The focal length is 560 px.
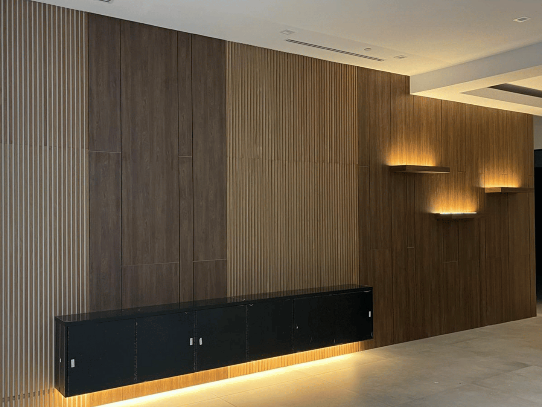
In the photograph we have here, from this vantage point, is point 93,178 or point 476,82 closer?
point 93,178

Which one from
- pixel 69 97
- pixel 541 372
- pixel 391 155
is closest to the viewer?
pixel 69 97

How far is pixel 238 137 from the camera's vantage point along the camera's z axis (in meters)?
6.01

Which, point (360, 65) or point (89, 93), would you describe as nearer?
point (89, 93)

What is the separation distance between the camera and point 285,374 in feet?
19.9

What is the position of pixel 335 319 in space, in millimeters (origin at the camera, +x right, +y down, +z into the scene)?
(712, 1279, 6209)

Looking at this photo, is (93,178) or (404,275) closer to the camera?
(93,178)

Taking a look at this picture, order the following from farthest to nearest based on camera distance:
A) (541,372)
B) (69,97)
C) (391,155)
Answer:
(391,155) > (541,372) > (69,97)

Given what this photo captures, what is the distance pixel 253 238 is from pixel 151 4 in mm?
2575

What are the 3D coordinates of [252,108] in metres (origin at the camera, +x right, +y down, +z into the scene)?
(-0.20, -1.04, 6.12)

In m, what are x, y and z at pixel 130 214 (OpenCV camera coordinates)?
(-1.32, 0.10, 5.27)

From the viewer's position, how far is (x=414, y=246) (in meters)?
7.56

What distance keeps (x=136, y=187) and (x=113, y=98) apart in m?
0.84

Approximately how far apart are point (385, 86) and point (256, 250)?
9.41 feet

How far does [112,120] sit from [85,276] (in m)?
1.44

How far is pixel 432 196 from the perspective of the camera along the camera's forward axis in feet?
25.5

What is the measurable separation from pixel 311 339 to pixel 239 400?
117 centimetres

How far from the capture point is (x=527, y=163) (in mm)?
9135

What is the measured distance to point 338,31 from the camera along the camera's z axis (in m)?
5.57

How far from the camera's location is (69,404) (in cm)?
494

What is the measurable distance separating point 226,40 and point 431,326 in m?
4.69

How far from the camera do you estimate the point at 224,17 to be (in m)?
5.15

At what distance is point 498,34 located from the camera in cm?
569
